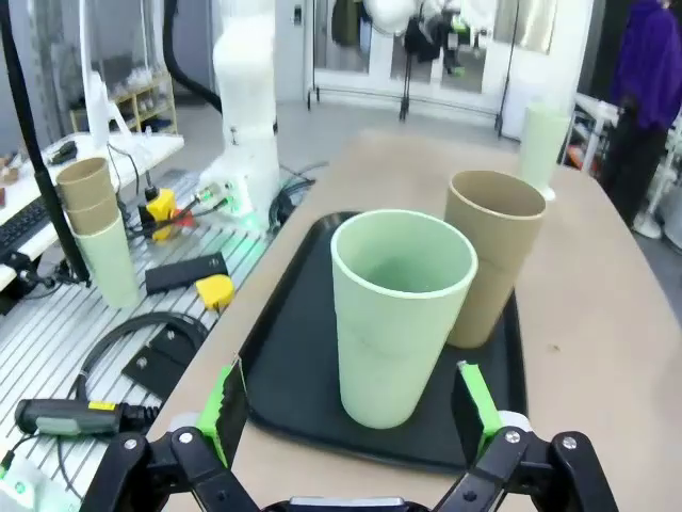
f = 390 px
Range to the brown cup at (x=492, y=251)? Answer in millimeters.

I'd say 287 mm.

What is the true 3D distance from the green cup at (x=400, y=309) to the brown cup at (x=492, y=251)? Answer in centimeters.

Approximately 12.8 cm.

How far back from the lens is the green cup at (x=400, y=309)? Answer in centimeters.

19.9 cm, roughly.

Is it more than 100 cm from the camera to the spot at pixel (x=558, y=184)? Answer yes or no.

no

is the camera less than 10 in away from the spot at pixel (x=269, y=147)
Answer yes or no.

no

